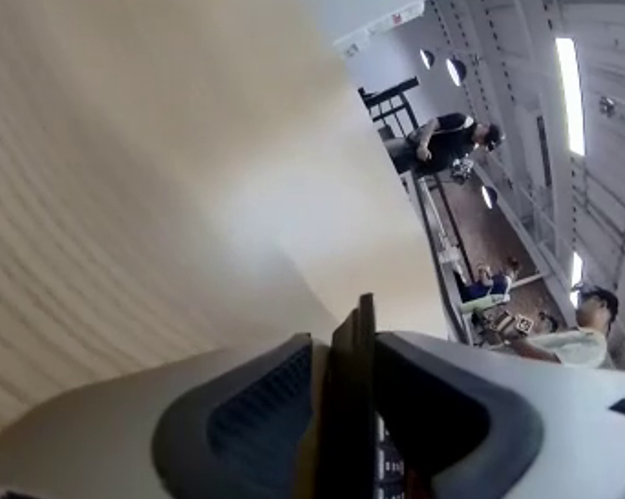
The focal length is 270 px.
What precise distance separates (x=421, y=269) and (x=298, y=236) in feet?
1.77

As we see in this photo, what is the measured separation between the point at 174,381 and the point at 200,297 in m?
0.04

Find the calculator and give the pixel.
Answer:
(353, 379)

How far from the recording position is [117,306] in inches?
3.18

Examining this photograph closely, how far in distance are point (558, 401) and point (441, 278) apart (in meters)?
1.22

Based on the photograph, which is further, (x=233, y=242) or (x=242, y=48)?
(x=242, y=48)

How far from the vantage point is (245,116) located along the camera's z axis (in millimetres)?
172

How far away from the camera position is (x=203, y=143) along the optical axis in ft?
0.43

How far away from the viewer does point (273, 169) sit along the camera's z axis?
0.620 feet

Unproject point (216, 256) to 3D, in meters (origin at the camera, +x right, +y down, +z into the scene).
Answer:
(-0.044, 0.004, 0.125)

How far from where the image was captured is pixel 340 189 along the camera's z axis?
309 mm

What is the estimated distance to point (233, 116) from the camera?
0.16 m

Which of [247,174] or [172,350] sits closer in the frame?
[172,350]

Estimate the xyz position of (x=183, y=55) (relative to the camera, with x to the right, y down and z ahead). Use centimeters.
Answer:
(-7.8, -10.8, 12.7)

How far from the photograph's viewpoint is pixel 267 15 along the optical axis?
0.25 metres

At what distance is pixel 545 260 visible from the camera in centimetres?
393.4

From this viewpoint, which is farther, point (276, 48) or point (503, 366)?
point (276, 48)

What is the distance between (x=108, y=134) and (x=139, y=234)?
4.0 centimetres
